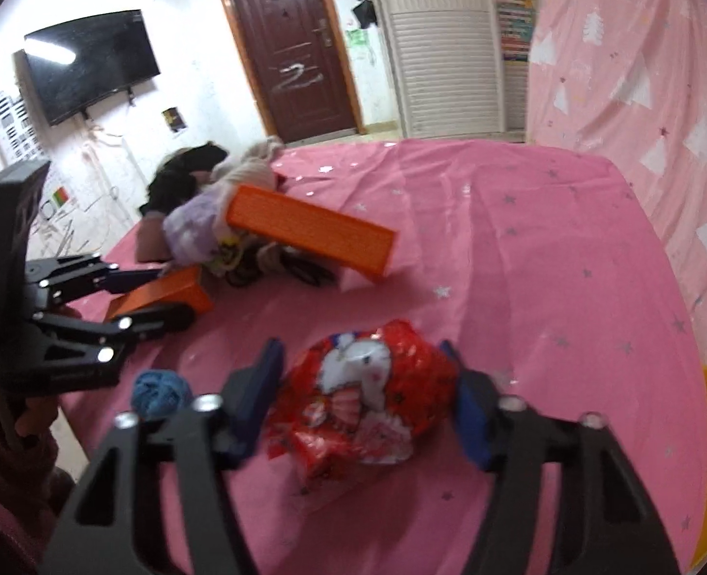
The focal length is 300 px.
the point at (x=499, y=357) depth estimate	119mm.
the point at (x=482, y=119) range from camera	1751mm.
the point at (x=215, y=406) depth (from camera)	71mm.
